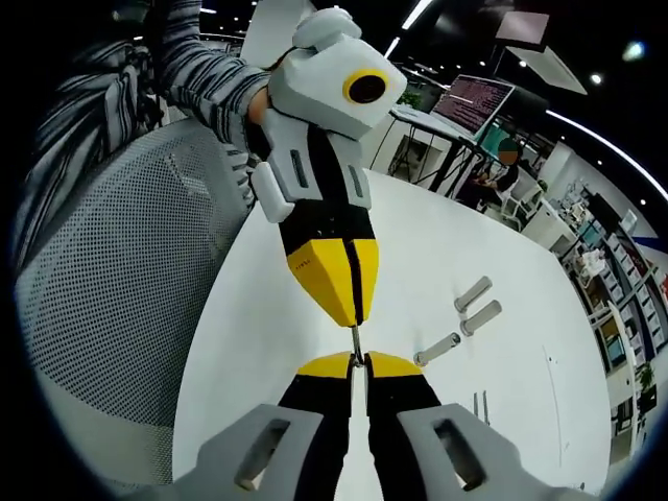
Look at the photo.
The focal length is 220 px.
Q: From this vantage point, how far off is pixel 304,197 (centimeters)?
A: 10.5 cm
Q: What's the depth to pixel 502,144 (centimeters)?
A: 128.3 cm
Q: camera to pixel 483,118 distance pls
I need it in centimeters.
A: 44.7 cm
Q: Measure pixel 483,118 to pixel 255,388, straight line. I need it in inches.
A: 29.3 in
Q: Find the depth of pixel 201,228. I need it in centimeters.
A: 22.0 cm
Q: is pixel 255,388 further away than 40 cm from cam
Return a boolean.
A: false
